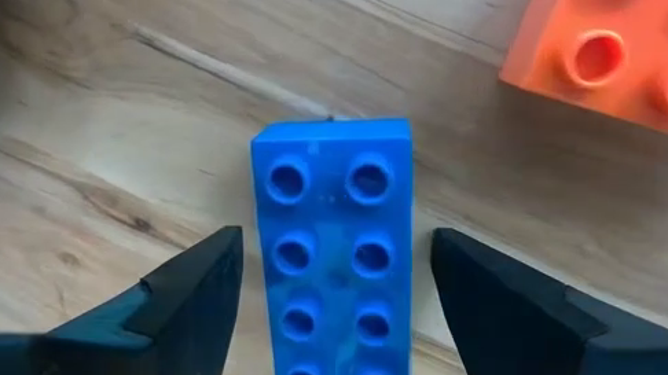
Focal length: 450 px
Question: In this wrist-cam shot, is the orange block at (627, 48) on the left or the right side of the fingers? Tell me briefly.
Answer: My answer: right.

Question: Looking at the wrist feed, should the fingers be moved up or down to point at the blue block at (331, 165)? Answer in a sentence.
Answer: Head up to aim at the blue block at (331, 165).

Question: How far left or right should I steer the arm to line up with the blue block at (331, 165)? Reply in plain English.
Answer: Roughly 0.5 centimetres to the left for the blue block at (331, 165).

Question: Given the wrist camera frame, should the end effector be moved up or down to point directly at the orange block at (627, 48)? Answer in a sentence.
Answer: Nudge it up.

